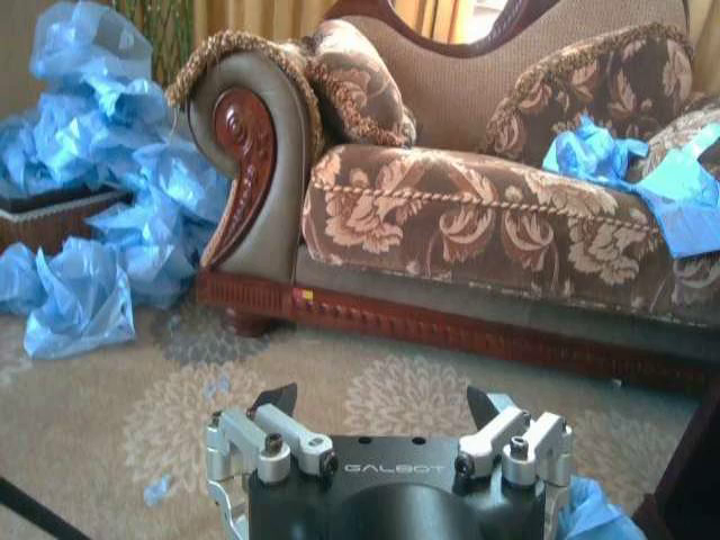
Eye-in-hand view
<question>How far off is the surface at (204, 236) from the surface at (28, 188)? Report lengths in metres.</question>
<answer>about 0.487m</answer>
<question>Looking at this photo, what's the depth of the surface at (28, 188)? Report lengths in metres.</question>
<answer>about 1.078m</answer>
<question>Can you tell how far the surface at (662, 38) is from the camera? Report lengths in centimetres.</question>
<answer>about 143.6cm</answer>
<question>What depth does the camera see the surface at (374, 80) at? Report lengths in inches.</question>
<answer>about 39.2in</answer>
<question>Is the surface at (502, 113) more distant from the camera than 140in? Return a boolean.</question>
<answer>false</answer>
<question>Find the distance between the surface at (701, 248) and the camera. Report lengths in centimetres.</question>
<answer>about 90.1cm</answer>
